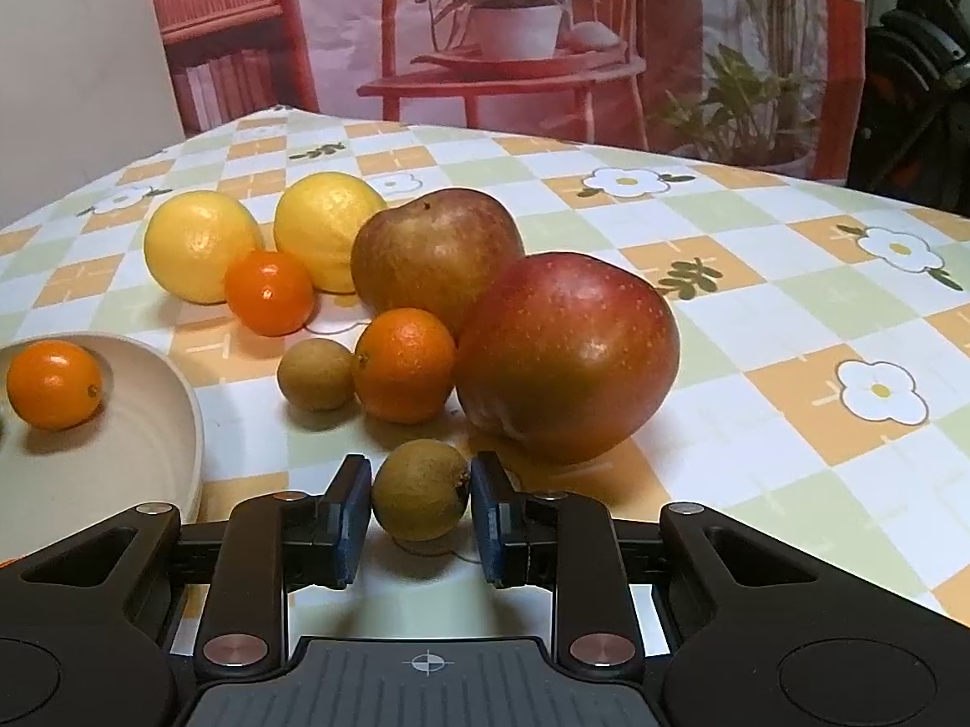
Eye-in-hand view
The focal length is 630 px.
Suppose the gripper picks items starting from the bottom of the frame and working up. Which of the small orange fruit near [405, 350] or the small brownish fruit near [418, 493] does it pick second? Answer: the small orange fruit
If paint floods the photo upward from the bottom, does the small brownish fruit near [418, 493] stay clear of it longer than the small orange fruit near [405, 350]? Answer: no
